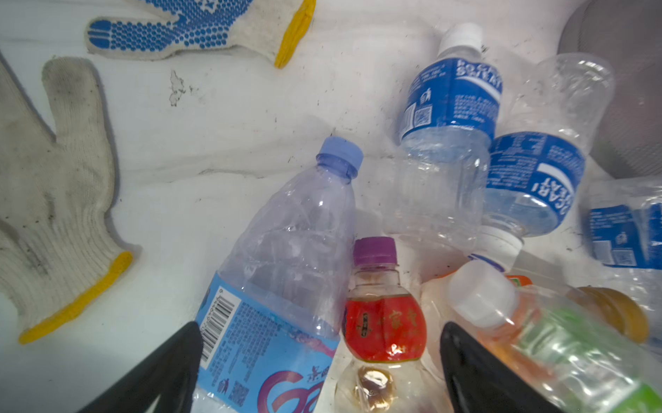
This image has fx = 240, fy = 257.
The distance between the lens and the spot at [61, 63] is 16.4cm.
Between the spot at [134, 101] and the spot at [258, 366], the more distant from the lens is the spot at [134, 101].
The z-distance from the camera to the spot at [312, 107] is 19.9cm.
